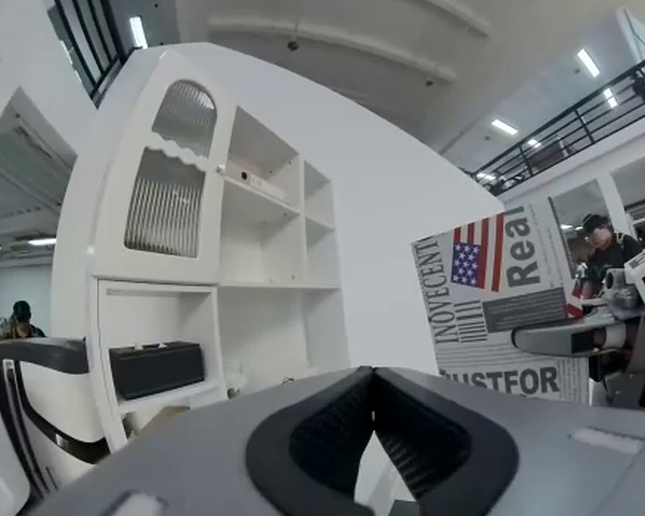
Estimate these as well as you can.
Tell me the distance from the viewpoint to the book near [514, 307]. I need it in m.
0.172 metres from the camera.

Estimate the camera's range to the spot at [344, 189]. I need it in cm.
That's 141.1 centimetres.

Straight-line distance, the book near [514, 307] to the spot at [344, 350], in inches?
About 40.2 inches apart.

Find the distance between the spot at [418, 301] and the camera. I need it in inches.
Looks like 53.6 inches.

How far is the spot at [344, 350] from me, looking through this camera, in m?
Maybe 1.095 metres.

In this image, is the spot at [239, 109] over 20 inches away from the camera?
yes

